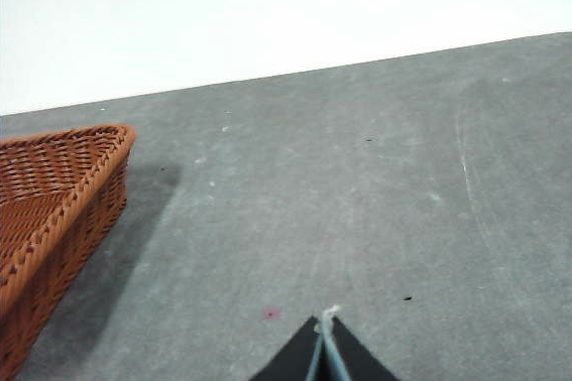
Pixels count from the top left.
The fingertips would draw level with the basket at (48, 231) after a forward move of 16 cm.
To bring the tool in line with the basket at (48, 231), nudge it left.
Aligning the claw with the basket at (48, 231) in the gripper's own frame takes 18 cm to the left and 3 cm down.
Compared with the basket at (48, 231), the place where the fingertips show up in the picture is lower.
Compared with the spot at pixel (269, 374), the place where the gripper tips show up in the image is higher.
